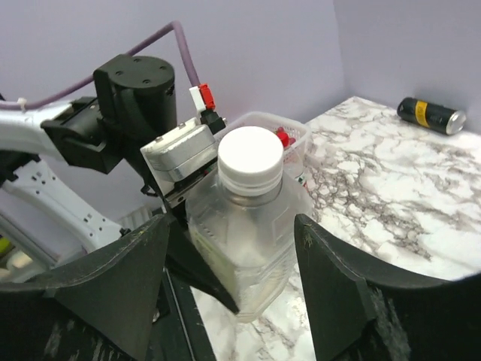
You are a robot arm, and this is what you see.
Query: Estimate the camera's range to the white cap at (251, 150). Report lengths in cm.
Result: 17.0
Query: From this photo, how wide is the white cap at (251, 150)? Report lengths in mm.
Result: 36
